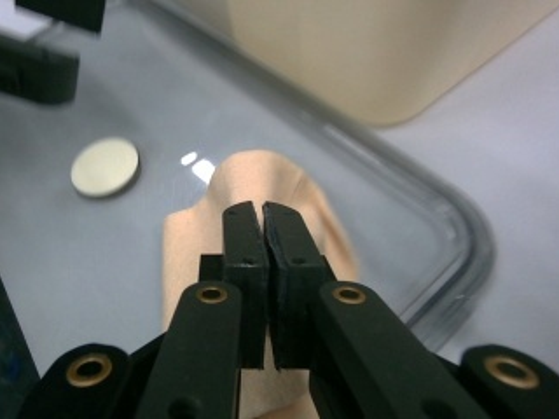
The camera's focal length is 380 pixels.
> Quick check: width of the small white disc located at 107,161?
3.6 cm
> depth of the small white disc located at 107,161
19.0 cm
